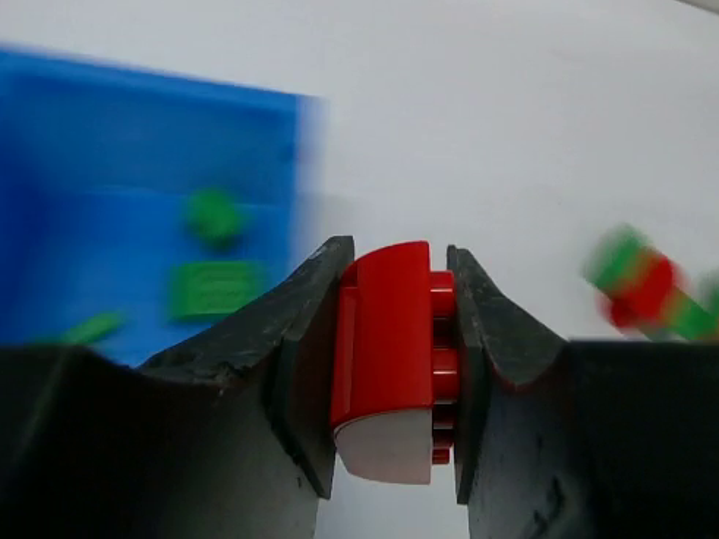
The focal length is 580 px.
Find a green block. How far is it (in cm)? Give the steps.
Pixel: (214, 217)
Opposite edges: (197, 235), (232, 200)
Size in pixels = sqrt((232 - 197)^2 + (235 - 200)^2) = 49 px
Actual size: about 2.9 cm
Depth = focal length * actual size / size in pixels = 580 * 2.9 / 49 = 34.3 cm
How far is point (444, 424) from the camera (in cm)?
10.7
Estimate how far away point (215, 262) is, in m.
0.34
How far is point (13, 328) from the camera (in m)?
0.30
